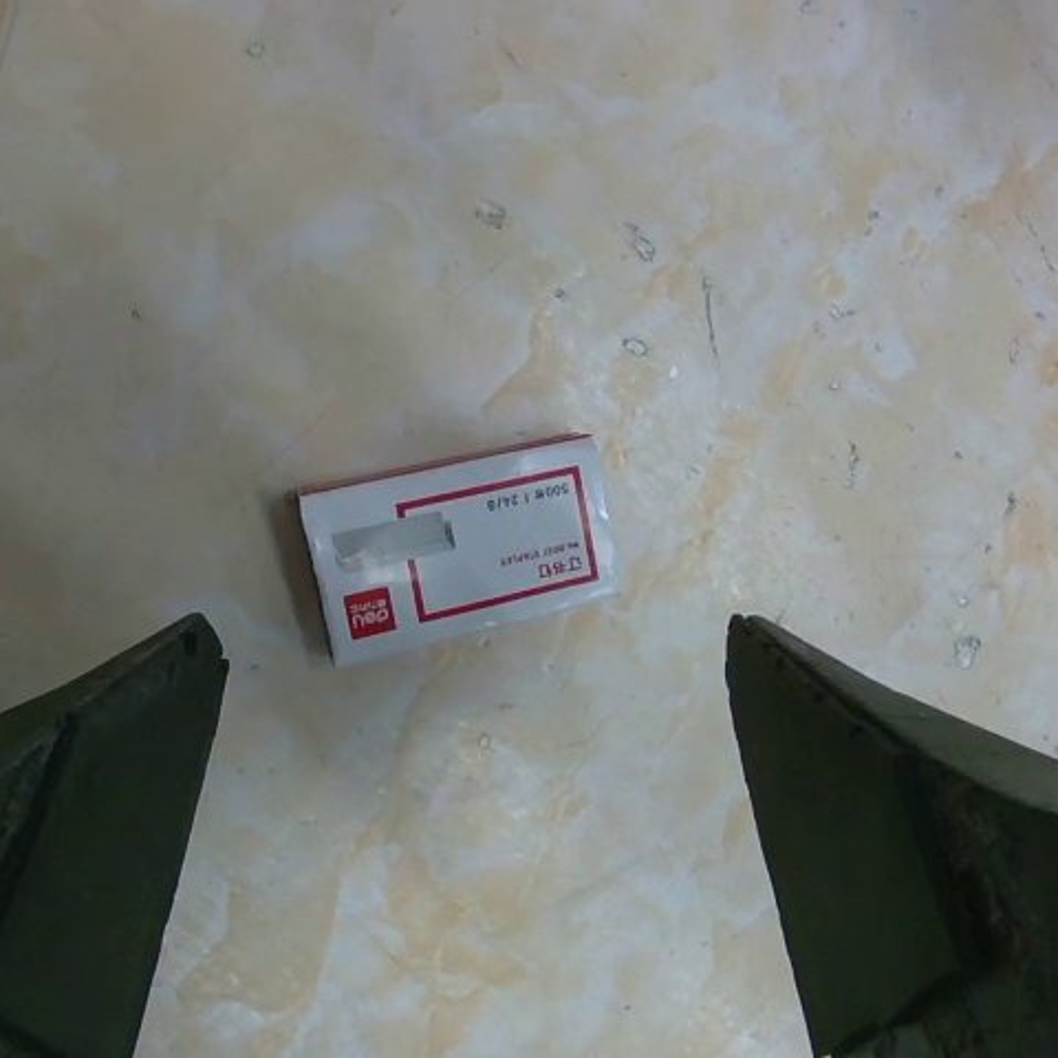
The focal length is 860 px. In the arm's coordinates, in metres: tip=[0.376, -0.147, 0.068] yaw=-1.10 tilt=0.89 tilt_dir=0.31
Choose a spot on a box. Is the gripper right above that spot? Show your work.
Box: at (459, 547)
Going straight down, the gripper lands at: (440, 618)
Error right in the picture ≈ 0.004 m
Error up in the picture ≈ 0.015 m
Picture right, in the arm's axes = (cos(yaw), sin(yaw)) = (cos(-1.10), sin(-1.10)) = (0.454, -0.891)
Picture up, in the arm's axes = (-sin(yaw), cos(yaw)) = (0.891, 0.454)
Move = error right × picture right + error up × picture up = 0.004 × (0.454, -0.891) + 0.015 × (0.891, 0.454) = (0.015, 0.003) m
Goal = tip + move = (0.376, -0.147) + (0.015, 0.003) = (0.391, -0.144) m
Length of the move = √(0.015² + 0.003²) = 0.015 m
Lined up (within 0.02 m)? 0.015 < 0.02, so yes
